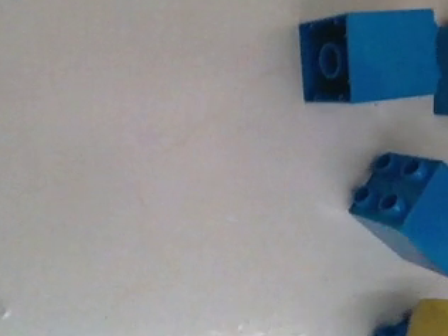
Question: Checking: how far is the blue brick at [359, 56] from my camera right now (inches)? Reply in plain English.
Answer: The blue brick at [359, 56] sits 7.6 inches from the camera.

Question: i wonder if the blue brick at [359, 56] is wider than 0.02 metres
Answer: Yep

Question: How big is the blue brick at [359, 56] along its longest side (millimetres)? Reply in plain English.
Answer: The real-world length of the blue brick at [359, 56] comes to approximately 48 millimetres.

